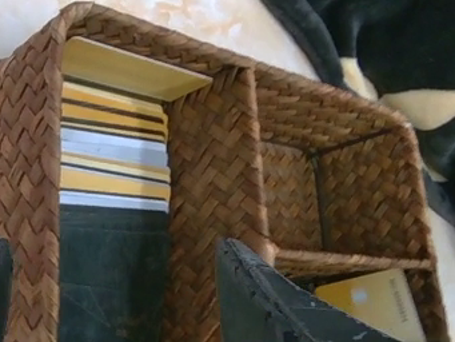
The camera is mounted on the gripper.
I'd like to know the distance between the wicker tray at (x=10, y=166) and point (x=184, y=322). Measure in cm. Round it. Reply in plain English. Looks like 12 cm.
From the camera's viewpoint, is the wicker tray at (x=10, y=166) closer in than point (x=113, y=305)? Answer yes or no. Yes.
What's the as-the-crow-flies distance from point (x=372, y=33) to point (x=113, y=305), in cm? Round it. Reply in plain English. Roughly 32 cm.
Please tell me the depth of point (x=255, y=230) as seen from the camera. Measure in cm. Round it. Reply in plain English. 27 cm or so.
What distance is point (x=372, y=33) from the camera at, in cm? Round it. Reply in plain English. That's 48 cm.
